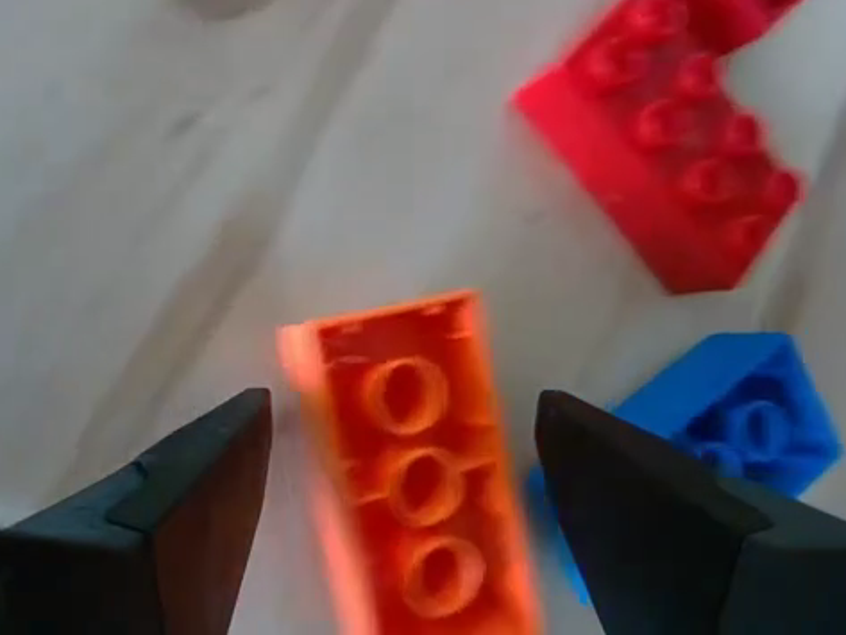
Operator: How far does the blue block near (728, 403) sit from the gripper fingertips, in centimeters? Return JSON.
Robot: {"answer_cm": 7.2}
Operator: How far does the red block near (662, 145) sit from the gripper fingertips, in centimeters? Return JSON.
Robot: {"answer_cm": 7.6}
